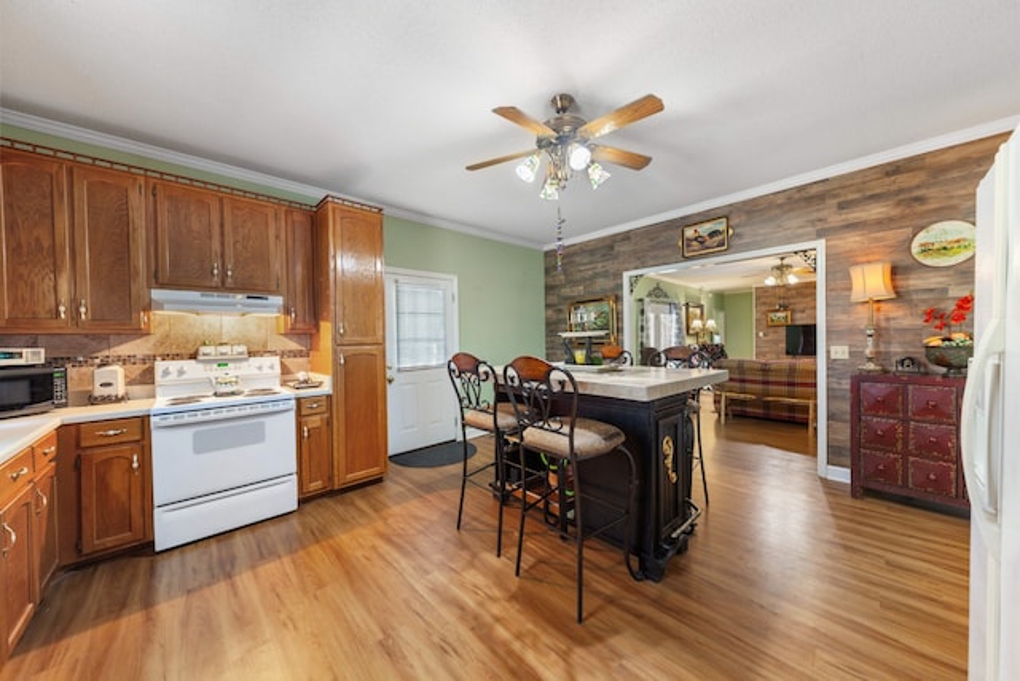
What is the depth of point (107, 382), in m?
2.44
